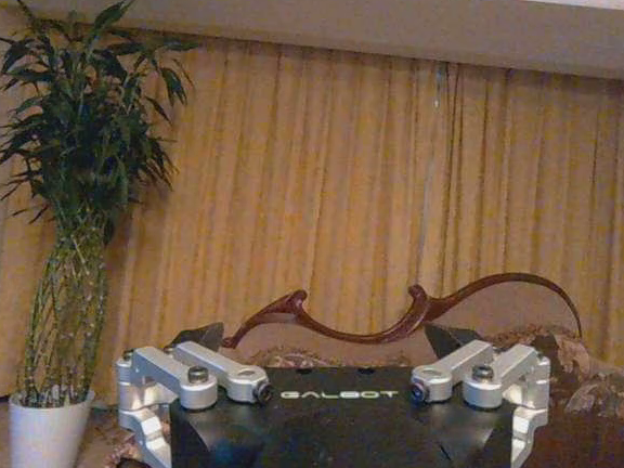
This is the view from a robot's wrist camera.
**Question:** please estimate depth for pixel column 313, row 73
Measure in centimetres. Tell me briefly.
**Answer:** Looking through the camera, pixel column 313, row 73 is about 262.9 centimetres away.

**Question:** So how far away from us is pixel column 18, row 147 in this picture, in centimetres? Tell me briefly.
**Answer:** Seen from the camera, pixel column 18, row 147 lies at a depth of 180.3 centimetres.

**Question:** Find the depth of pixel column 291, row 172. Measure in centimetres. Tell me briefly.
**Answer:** The camera sees pixel column 291, row 172 at a depth of 259.0 centimetres.

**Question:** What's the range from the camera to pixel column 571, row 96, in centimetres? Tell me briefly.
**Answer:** Along the camera's viewing axis, pixel column 571, row 96 is 270.0 centimetres out.

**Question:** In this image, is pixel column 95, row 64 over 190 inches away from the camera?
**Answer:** no

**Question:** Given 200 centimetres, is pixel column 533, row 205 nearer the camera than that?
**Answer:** no

